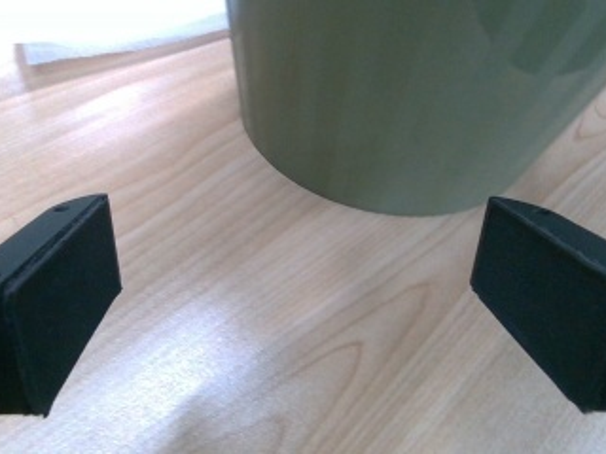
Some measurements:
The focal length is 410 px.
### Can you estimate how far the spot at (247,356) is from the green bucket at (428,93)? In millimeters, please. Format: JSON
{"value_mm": 109}

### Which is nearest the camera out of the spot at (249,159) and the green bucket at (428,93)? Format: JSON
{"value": "green bucket at (428,93)"}

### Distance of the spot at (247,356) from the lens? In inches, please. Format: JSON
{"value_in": 5.8}

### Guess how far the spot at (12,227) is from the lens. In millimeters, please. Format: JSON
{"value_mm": 170}

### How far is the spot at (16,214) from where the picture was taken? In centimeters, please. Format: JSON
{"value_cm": 17.4}

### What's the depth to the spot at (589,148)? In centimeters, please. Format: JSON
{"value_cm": 23.2}

